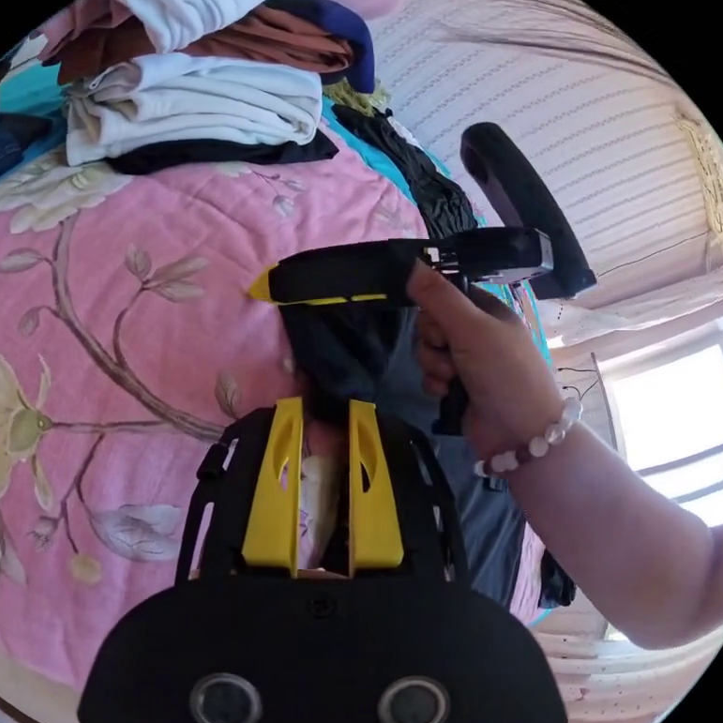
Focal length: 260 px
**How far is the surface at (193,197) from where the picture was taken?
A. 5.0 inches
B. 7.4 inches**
B

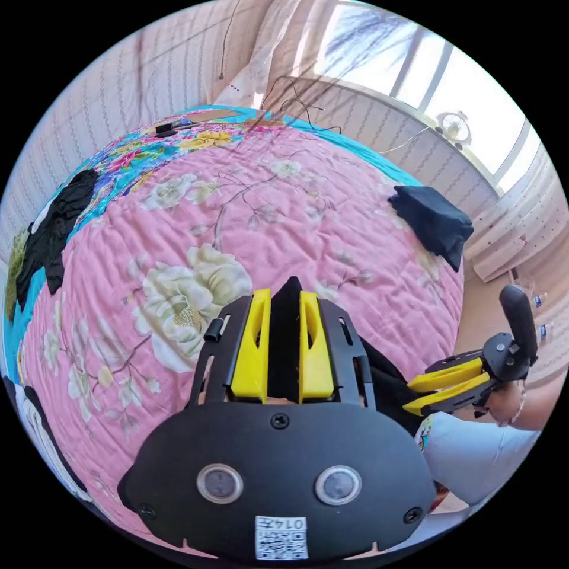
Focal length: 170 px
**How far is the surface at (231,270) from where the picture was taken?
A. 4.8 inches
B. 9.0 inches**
B

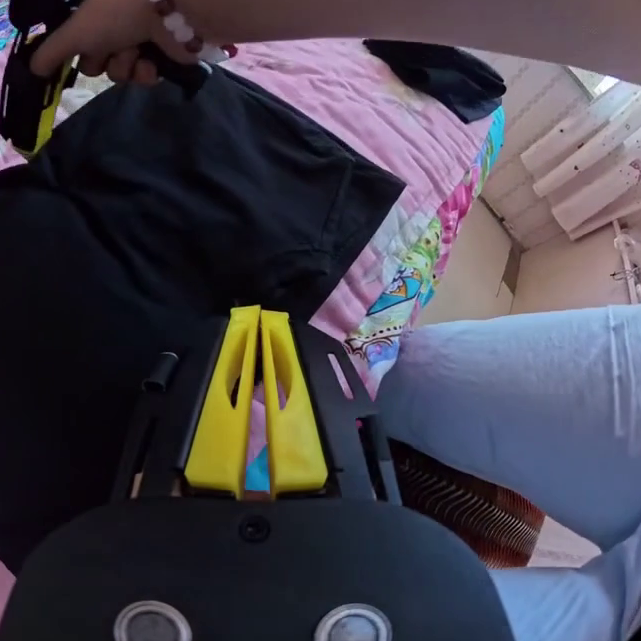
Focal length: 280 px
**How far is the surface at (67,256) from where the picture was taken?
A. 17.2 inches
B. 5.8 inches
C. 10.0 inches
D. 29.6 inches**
B

